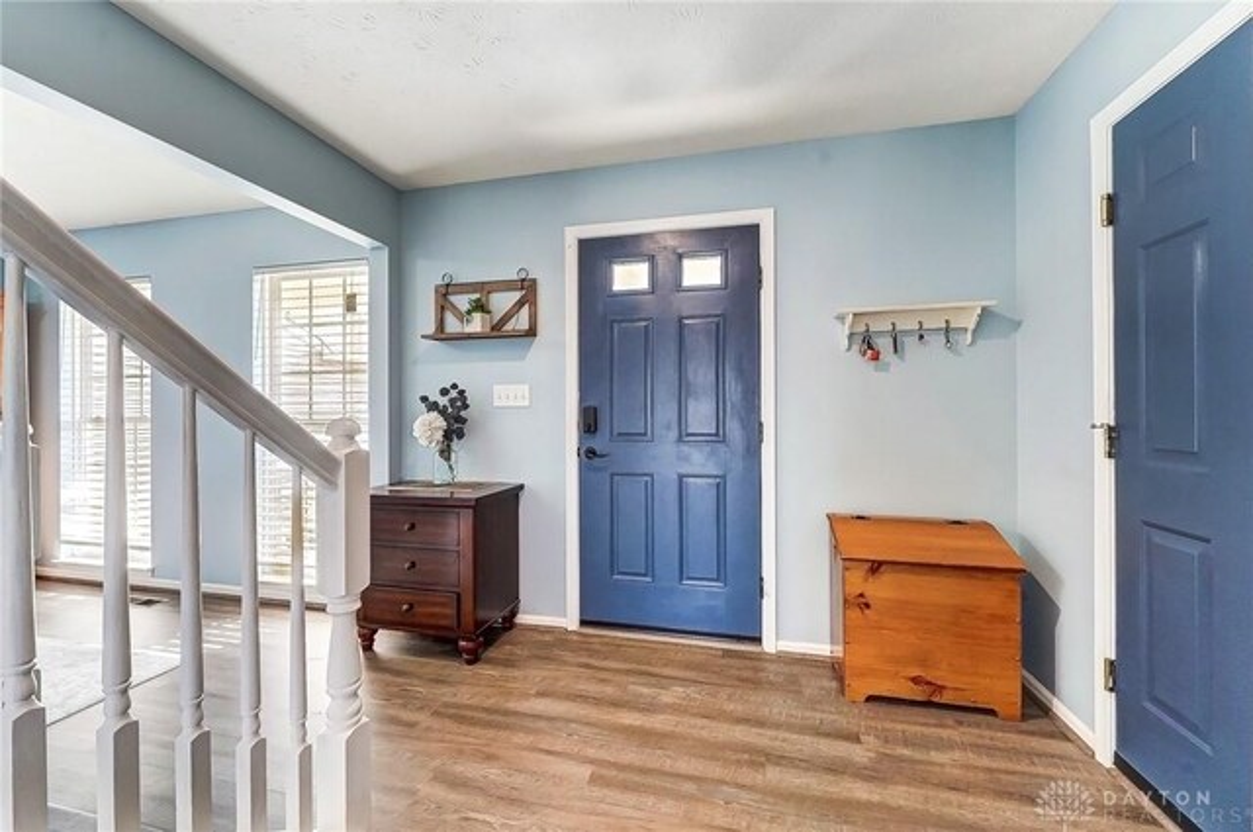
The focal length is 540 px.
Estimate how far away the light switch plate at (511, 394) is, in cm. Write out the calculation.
Edges: (492, 396), (531, 396)
True size ≈ 21.2 cm
Apparent size = 531 - 492 = 39 px
Distance from the camera = focal length * true size / apparent size = 540 * 21.2 / 39 = 293.5 cm
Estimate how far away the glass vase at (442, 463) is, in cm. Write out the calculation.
Edges: (443, 442), (444, 485)
True size ≈ 23.7 cm
Apparent size = sqrt((444 - 443)^2 + (485 - 442)^2) = 43 px
Distance from the camera = focal length * true size / apparent size = 540 * 23.7 / 43 = 297.6 cm
